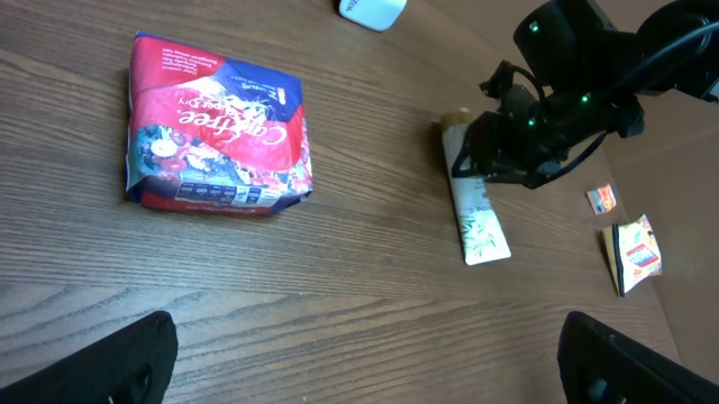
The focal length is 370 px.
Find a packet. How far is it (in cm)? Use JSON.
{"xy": [218, 145], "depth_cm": 25.8}
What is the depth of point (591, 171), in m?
0.819
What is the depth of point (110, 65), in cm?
29.0
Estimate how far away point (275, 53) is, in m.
0.396
